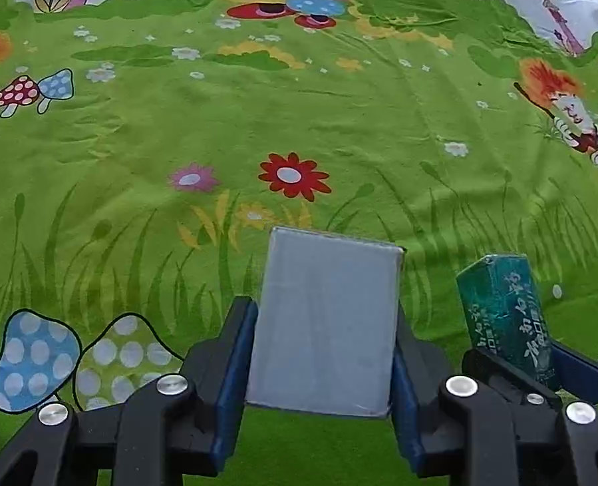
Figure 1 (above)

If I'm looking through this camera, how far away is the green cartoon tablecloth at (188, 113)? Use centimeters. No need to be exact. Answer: 24 cm
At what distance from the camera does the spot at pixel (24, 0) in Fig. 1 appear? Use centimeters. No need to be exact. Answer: 25 cm
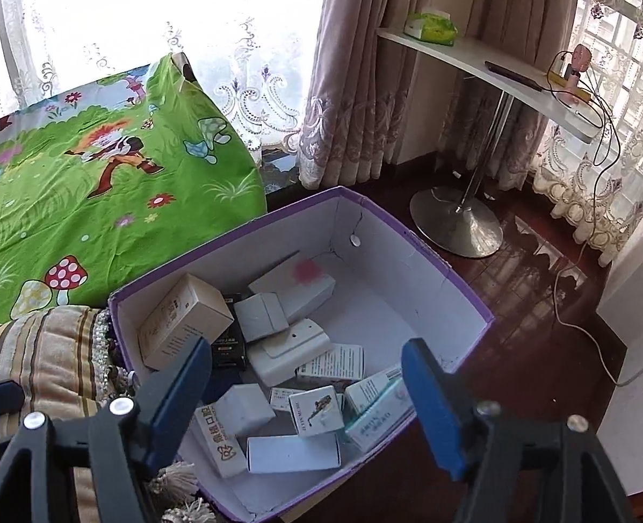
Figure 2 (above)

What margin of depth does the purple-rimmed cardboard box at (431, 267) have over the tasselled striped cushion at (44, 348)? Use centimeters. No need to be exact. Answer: 18 cm
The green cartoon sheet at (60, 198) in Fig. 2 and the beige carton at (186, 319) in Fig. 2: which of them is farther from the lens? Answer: The green cartoon sheet
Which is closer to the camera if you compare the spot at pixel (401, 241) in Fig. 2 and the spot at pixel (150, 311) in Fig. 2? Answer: The spot at pixel (150, 311) in Fig. 2
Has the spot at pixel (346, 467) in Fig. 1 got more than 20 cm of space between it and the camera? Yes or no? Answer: No
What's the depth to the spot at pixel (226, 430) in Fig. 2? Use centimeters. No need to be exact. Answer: 29 cm
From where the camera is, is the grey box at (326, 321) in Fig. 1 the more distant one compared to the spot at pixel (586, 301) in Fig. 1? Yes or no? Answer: No
